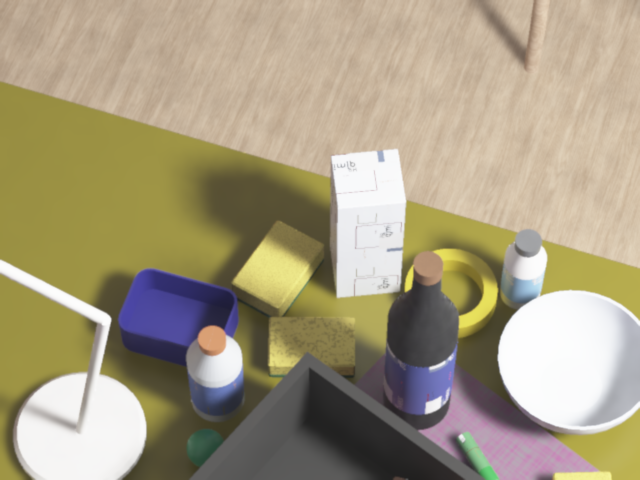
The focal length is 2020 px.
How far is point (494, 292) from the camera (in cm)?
232.6
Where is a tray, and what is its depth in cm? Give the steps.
Pixel: (173, 314)
Edge pixels: (124, 304), (233, 335)
Apparent size = sqrt((233 - 124)^2 + (335 - 304)^2) = 113 px
True size: about 13.0 cm
Distance from the camera = focal length * true size / apparent size = 2020 * 13.0 / 113 = 232.4 cm
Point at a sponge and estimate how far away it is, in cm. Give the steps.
Pixel: (278, 270)
Edge pixels: (251, 307), (304, 234)
Apparent size = sqrt((304 - 251)^2 + (307 - 234)^2) = 90 px
True size: about 10.6 cm
Distance from the camera = focal length * true size / apparent size = 2020 * 10.6 / 90 = 237.9 cm
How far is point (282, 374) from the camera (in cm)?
229.1
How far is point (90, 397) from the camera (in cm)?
214.5
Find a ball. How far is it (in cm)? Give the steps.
Pixel: (203, 445)
Edge pixels: (189, 458), (215, 431)
Apparent size = sqrt((215 - 189)^2 + (458 - 431)^2) = 37 px
True size: about 4.1 cm
Distance from the camera = focal length * true size / apparent size = 2020 * 4.1 / 37 = 223.8 cm
